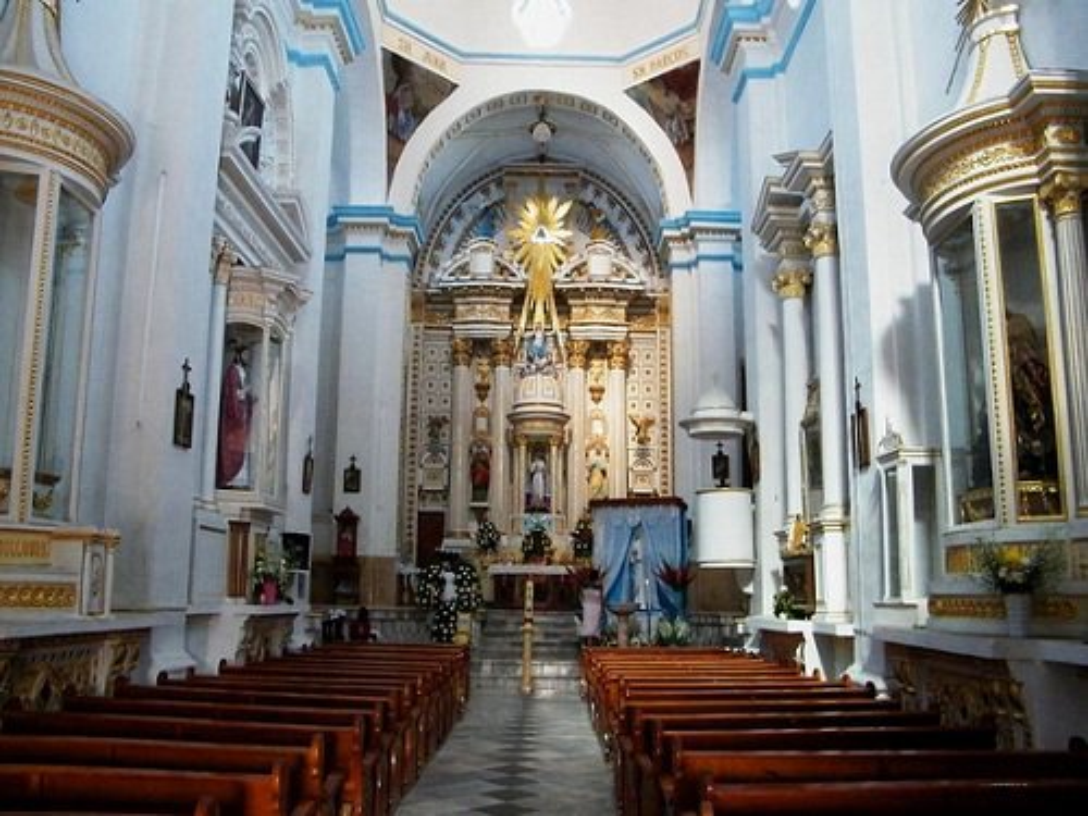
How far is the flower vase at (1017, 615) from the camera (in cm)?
468.8
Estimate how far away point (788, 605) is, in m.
9.172
